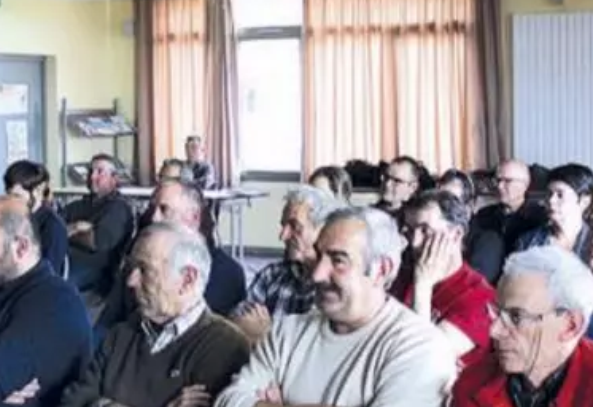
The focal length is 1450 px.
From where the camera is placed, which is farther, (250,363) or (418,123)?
(418,123)

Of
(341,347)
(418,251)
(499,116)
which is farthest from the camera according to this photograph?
(499,116)

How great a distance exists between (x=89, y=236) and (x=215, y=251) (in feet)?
8.65

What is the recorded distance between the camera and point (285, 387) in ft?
11.7

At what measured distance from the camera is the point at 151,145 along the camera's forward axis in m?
15.7

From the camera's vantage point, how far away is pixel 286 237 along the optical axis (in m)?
5.03

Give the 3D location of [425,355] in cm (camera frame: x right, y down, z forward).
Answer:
(30, 36, 338)

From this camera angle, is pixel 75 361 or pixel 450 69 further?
pixel 450 69

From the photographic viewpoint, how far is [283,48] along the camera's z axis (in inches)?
590

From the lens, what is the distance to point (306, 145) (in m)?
14.6

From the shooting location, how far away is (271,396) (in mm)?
3533

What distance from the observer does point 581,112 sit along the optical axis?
13071mm

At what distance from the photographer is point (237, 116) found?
15166mm

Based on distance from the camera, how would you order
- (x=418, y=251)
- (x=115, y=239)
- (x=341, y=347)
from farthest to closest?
(x=115, y=239), (x=418, y=251), (x=341, y=347)

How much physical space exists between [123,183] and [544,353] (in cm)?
1192

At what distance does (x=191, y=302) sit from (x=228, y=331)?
12cm

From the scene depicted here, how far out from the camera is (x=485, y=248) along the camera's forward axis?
6.52 m

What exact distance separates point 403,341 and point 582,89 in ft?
32.8

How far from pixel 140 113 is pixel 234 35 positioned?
4.73ft

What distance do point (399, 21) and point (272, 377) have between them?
35.0 ft

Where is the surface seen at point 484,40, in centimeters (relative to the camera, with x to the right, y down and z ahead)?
(174, -151, 1351)

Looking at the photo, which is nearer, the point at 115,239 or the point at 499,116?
the point at 115,239

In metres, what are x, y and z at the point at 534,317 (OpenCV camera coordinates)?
(0.52, 0.25, 3.14)
